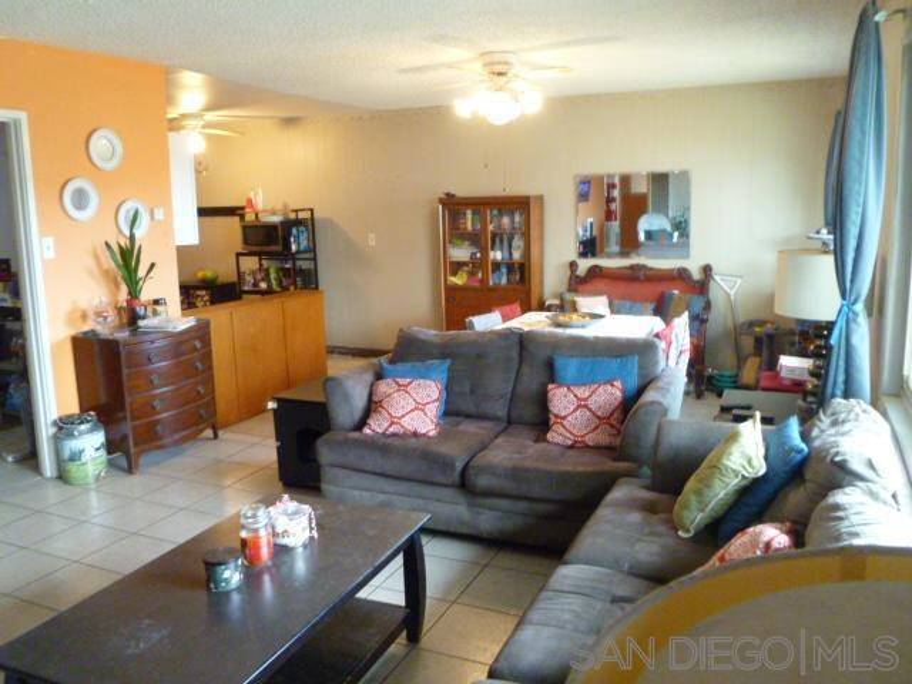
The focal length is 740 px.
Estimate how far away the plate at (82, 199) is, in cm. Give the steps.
Endpoints: (80, 176), (80, 222)
True size ≈ 26.5 cm
Size in the image = 222 − 176 = 46 px
Distance from the camera = focal length × true size ÷ size in the image = 740 × 26.5 ÷ 46 = 426.3 cm
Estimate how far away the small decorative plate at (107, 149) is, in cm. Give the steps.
Endpoints: (105, 127), (105, 171)
True size ≈ 26.9 cm
Size in the image = 171 − 127 = 44 px
Distance from the camera = focal length × true size ÷ size in the image = 740 × 26.9 ÷ 44 = 452.4 cm
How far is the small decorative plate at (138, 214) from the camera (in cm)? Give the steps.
Endpoints: (137, 199), (137, 236)
True size ≈ 23.5 cm
Size in the image = 236 − 199 = 37 px
Distance from the camera = focal length × true size ÷ size in the image = 740 × 23.5 ÷ 37 = 470.0 cm
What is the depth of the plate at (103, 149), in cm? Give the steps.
Endpoints: (105, 127), (105, 171)
True size ≈ 26.8 cm
Size in the image = 171 − 127 = 44 px
Distance from the camera = focal length × true size ÷ size in the image = 740 × 26.8 ÷ 44 = 450.7 cm
